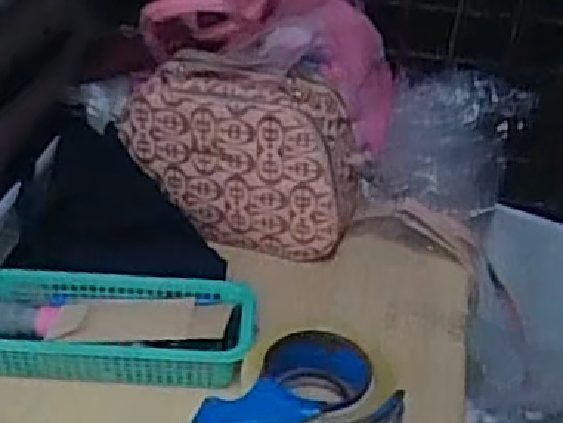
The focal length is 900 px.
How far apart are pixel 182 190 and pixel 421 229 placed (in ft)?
0.76

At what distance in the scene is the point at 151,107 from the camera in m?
0.81

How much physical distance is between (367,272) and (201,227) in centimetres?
16.3

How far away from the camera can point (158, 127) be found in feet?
2.67

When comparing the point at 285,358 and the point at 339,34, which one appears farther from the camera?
the point at 339,34

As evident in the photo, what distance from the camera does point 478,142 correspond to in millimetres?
1025

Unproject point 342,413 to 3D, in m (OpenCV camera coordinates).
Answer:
(0.042, 0.143, 0.632)

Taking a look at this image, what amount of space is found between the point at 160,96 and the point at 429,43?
14.13 inches

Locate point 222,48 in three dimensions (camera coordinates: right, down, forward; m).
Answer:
(-0.058, -0.154, 0.868)

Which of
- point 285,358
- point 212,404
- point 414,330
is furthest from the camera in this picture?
point 414,330

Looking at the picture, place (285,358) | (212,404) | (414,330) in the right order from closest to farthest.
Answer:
(212,404)
(285,358)
(414,330)

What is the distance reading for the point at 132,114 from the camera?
2.681ft

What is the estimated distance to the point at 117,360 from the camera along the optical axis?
0.69 m

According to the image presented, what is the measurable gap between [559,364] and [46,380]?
507 millimetres

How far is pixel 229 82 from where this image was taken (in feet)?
2.68

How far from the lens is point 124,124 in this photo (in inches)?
32.50

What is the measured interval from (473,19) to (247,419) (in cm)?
59.0

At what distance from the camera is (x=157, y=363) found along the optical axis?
0.69 meters

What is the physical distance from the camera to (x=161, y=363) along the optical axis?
2.255ft

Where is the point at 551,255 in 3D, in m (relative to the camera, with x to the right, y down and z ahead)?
(0.319, 0.053, 1.086)

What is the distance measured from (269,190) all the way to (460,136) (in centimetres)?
30.3
